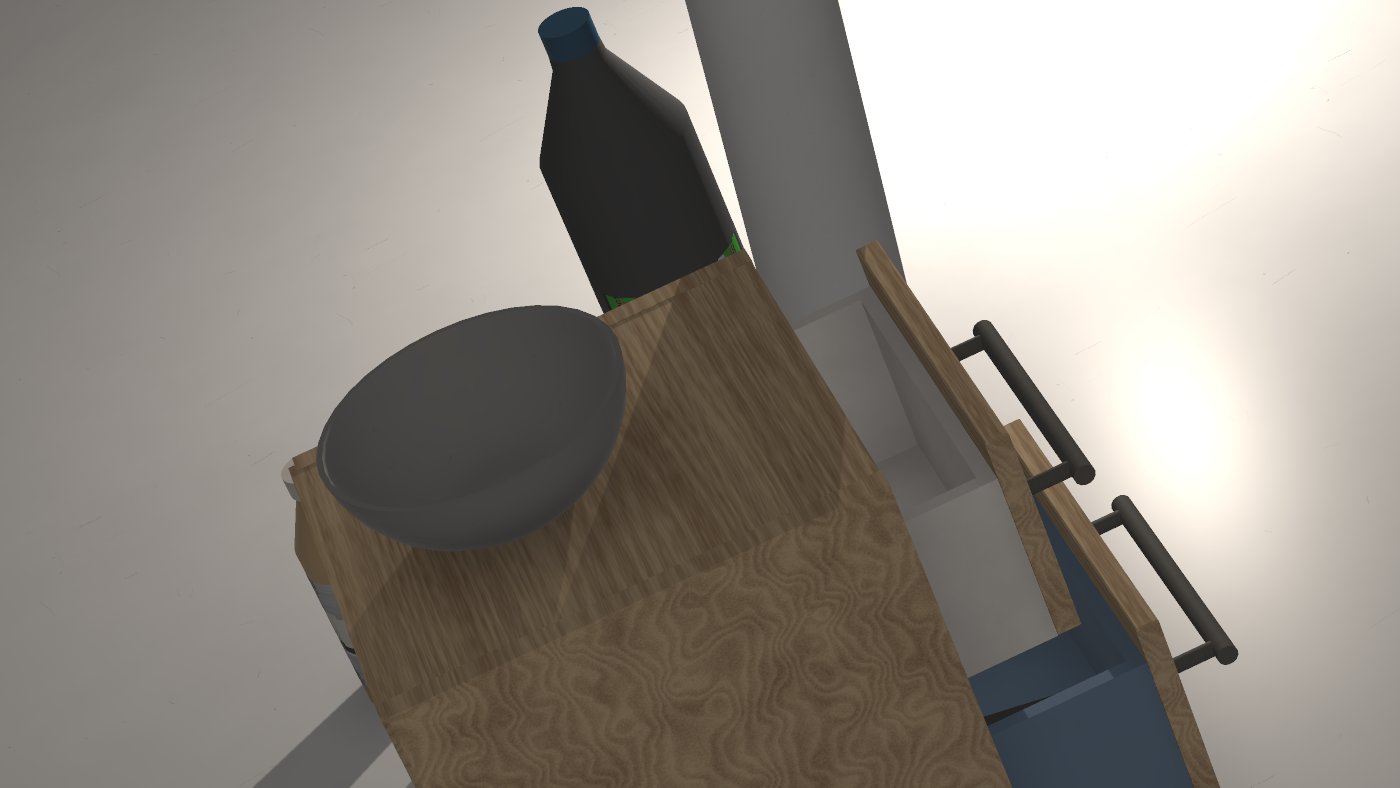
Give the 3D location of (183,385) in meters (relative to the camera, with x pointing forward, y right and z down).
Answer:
(2.726, -0.339, -0.006)

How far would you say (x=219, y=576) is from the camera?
252.6cm

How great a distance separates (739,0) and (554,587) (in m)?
0.34

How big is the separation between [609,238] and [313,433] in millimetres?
398

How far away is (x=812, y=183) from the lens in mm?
2115

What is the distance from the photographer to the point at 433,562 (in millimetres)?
1942

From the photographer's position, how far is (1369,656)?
2098 millimetres

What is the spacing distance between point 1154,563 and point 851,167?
0.25 meters

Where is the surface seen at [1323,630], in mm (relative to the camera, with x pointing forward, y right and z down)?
(2127, 319, 121)

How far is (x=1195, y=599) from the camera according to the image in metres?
2.06

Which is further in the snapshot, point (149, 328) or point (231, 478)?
point (149, 328)

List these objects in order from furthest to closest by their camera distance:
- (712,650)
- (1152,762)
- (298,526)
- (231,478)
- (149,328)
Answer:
1. (149,328)
2. (231,478)
3. (298,526)
4. (1152,762)
5. (712,650)

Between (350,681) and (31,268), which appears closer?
(350,681)

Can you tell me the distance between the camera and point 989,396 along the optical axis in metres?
2.40

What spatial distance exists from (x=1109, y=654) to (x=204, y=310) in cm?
94.7

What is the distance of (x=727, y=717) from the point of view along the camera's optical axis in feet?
6.24

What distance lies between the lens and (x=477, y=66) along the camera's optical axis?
9.659 ft

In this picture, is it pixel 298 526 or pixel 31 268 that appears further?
pixel 31 268

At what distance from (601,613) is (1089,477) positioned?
0.25 metres

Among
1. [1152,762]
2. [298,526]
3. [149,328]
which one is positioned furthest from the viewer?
[149,328]

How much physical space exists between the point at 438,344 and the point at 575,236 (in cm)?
32.6

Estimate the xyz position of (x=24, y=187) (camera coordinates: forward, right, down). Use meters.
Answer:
(3.037, -0.494, -0.151)

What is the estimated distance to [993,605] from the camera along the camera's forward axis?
6.360ft
